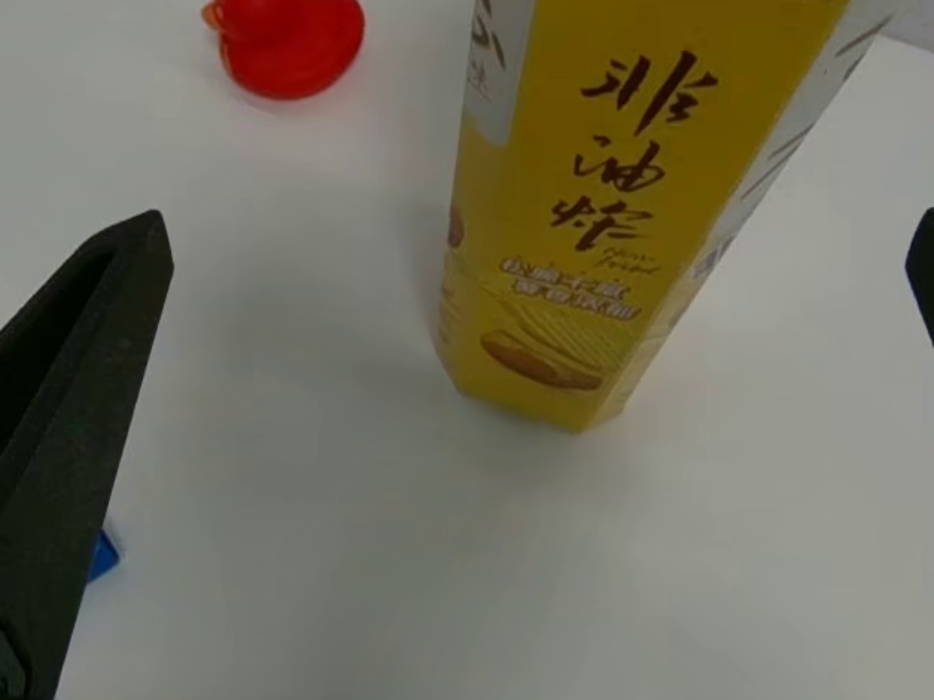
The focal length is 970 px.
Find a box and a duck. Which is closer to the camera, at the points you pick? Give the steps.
Box: at (654, 39), depth ~ 13.6 cm
Duck: at (289, 39), depth ~ 32.8 cm
Depths: 13.6 < 32.8
Answer: box
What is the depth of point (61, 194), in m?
0.323
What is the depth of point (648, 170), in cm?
16.3
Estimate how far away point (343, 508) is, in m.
0.279
